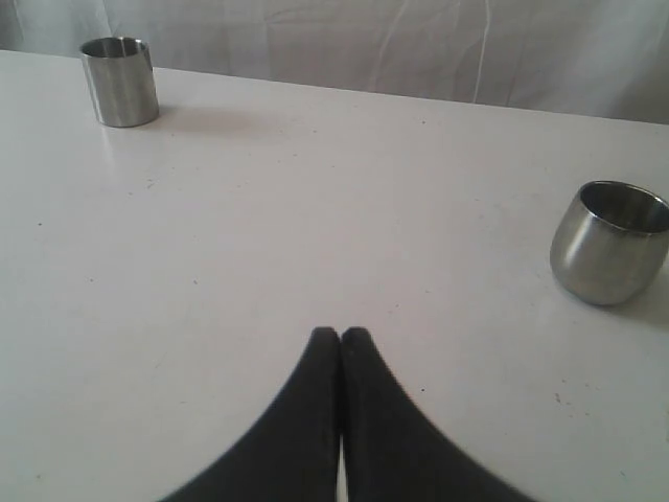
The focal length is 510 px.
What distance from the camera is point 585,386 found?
33.2cm

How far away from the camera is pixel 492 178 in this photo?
558 millimetres

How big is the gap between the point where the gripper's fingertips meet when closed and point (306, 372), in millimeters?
28

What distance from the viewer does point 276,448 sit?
0.233 ft

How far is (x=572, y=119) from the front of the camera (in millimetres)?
715

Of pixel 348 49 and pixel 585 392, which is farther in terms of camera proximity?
pixel 348 49

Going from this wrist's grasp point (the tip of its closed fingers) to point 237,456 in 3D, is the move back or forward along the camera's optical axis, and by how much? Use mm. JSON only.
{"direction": "back", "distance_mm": 50}

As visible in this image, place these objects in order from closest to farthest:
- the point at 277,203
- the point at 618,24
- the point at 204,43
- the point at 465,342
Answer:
the point at 465,342, the point at 277,203, the point at 618,24, the point at 204,43

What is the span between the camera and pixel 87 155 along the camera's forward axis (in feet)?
1.78

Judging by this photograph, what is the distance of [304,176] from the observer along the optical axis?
21.10 inches

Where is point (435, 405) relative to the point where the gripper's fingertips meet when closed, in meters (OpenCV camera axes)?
(0.060, 0.076, 0.193)

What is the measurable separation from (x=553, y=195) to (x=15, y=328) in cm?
48.9

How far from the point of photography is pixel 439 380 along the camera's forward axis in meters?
0.33

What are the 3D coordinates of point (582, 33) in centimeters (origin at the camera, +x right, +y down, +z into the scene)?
(34.2, -26.5, 71.2)

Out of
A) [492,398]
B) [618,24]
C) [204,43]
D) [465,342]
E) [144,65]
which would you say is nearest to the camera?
[492,398]

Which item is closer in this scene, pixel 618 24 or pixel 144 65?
pixel 144 65

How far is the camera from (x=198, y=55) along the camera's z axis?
83.6 centimetres

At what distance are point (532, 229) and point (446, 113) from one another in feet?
0.91

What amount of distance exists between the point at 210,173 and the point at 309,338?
248 mm

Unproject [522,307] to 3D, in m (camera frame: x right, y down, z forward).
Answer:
(0.142, 0.060, 0.389)

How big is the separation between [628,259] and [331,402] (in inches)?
13.37

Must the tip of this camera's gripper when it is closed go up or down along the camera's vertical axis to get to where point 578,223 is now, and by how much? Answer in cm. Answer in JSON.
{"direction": "up", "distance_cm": 3.5}

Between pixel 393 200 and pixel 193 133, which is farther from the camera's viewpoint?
pixel 193 133

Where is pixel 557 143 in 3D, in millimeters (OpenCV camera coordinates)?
(280, -104, 645)

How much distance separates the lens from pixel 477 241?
1.502 ft

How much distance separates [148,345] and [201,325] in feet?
0.12

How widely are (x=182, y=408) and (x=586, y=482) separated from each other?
227 mm
